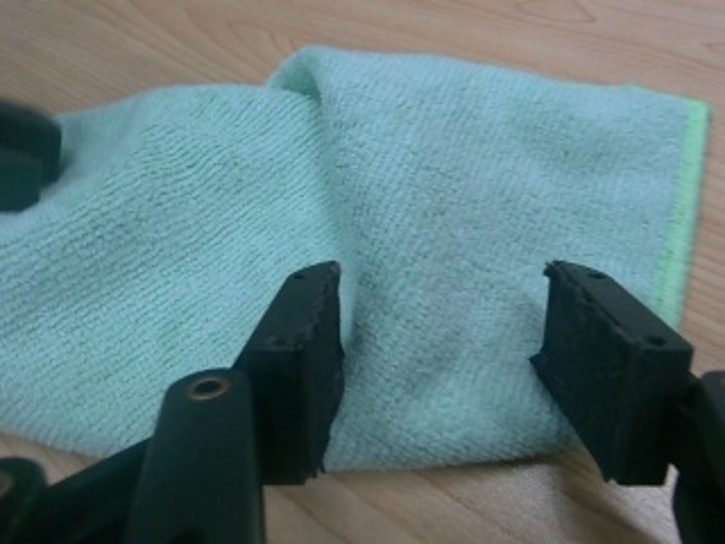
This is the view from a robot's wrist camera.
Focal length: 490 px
Could you estimate how far the point at <71, 51> is from the camera?
Answer: 9.8 inches
Is the cloth at <433, 193> more than 8.5 inches from where the picture was taken? (Y/N)
Answer: N
hey which is further back, the point at <553, 46> or the point at <57, 388>
Answer: The point at <553, 46>
The point at <646, 103> or the point at <386, 515>: which one is farther away from the camera?
Answer: The point at <646, 103>
Depth comparison between the point at <429, 105> and the point at <55, 184>: which is farther?
Answer: The point at <55, 184>
If you stretched a string from the point at <71, 51> straight to the cloth at <433, 193>, how long would it be?
Answer: 9.0 inches
